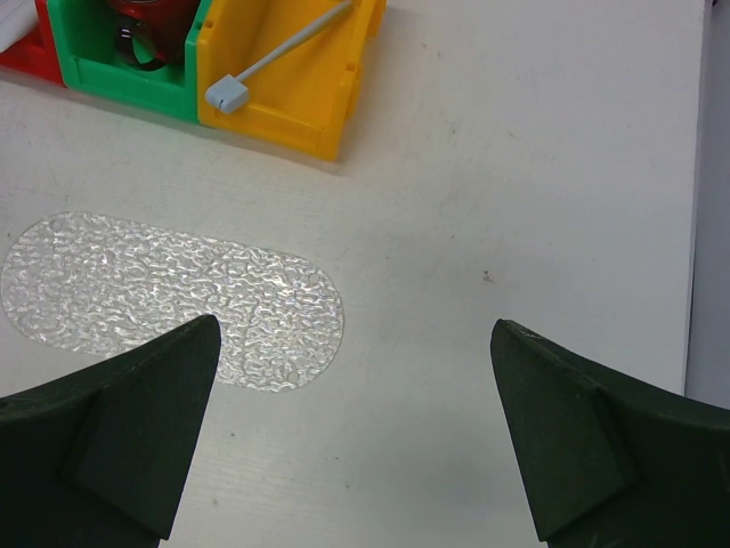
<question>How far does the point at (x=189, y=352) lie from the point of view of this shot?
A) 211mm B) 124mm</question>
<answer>B</answer>
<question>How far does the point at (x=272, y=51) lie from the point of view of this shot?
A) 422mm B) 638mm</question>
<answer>A</answer>
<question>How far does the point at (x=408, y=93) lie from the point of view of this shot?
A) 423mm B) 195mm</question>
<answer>A</answer>
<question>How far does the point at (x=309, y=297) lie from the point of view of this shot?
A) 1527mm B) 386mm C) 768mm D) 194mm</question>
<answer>B</answer>
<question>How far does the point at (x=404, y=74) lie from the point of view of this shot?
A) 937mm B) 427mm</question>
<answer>B</answer>
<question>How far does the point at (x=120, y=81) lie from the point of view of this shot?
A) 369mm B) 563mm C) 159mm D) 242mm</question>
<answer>A</answer>
